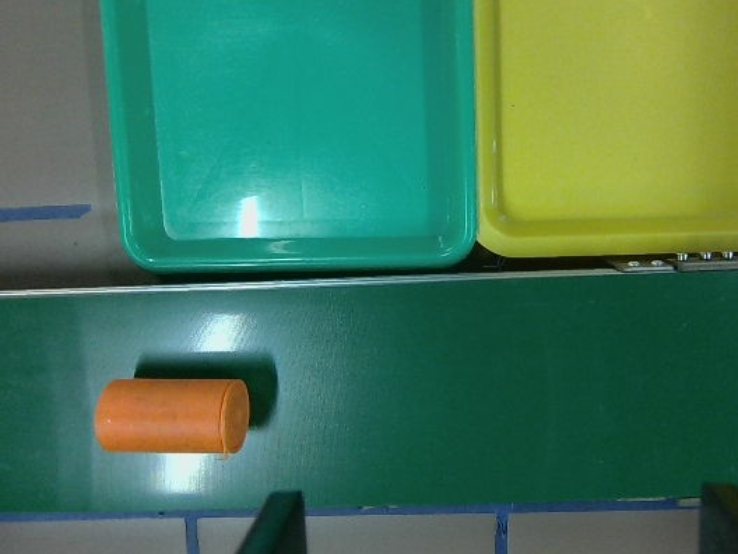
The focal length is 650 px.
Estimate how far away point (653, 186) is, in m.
0.469
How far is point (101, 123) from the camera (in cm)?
47.3
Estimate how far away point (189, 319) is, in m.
0.424
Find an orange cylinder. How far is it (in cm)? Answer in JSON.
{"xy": [144, 414], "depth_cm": 40.3}
